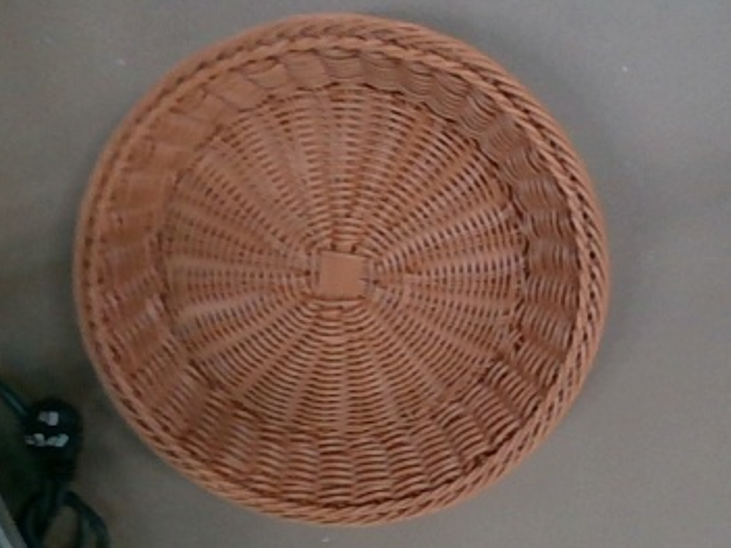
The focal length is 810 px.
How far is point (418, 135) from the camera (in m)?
0.459
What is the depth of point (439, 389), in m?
0.500
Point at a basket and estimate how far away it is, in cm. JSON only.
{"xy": [343, 264], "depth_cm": 48.2}
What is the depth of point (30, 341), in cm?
51.3
